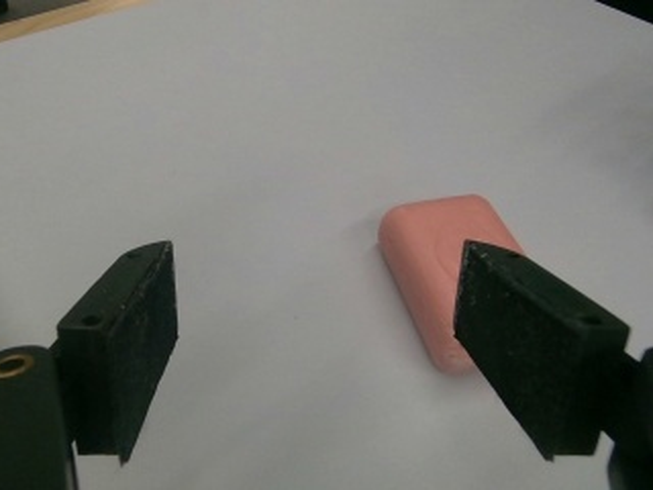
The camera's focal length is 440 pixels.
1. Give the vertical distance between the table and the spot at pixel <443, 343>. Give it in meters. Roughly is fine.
Its height is 0.02 m.
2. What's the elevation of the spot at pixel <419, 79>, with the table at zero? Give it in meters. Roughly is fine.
It's 0.00 m up.
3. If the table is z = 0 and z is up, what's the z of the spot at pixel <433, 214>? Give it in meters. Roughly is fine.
It's 0.03 m up.
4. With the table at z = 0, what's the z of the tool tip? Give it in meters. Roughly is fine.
The drop is 0.08 m.
